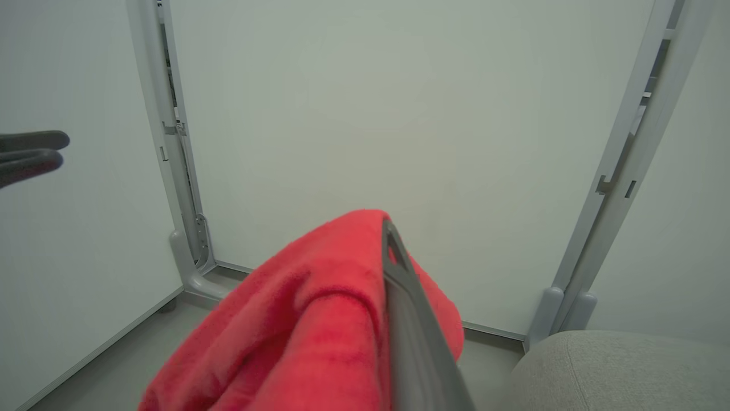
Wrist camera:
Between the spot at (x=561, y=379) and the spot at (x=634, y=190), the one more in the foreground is the spot at (x=561, y=379).
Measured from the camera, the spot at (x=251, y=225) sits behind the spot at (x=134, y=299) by 16.8 cm.
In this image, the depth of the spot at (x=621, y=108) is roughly 49.4 cm.
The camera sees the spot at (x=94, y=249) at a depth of 57.7 cm.
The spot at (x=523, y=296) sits 69.0 cm from the camera.
